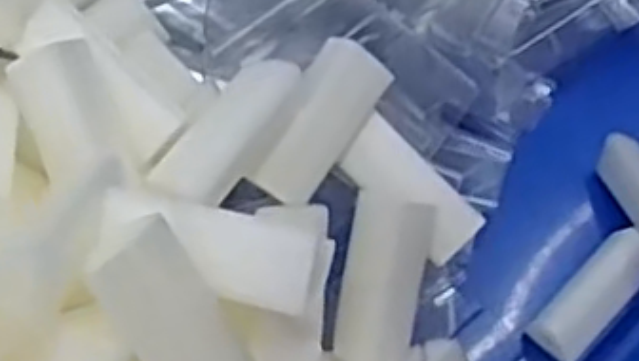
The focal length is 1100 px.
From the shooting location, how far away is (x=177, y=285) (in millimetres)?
220

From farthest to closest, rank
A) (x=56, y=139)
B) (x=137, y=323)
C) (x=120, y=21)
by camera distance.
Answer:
(x=120, y=21)
(x=56, y=139)
(x=137, y=323)

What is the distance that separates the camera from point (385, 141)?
0.985ft

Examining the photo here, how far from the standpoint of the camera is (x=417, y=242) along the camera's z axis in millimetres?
296

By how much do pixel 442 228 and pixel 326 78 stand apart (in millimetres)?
51

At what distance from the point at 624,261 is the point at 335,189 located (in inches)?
4.28

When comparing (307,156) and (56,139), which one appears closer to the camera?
(56,139)

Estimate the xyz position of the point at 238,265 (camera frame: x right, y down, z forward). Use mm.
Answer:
(-17, 17, 225)

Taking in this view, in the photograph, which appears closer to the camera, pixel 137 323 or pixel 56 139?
pixel 137 323

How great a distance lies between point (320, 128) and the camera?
0.293 metres

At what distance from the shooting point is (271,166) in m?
0.289

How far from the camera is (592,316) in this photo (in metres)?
0.348

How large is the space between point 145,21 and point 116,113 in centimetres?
3.6

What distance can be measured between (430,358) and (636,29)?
161 mm

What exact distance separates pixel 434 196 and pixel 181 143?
71mm

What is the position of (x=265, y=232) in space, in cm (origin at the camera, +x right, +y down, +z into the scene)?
(-1.1, 1.1, 22.7)

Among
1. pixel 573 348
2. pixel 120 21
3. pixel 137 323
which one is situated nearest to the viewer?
pixel 137 323

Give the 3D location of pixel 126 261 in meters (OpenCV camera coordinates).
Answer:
(-0.037, 0.016, 0.212)

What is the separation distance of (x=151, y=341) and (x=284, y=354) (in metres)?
0.038

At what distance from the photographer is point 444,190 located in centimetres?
29.8

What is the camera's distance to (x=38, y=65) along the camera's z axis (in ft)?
0.836

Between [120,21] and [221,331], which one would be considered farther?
[120,21]

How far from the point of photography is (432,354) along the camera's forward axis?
12.07 inches
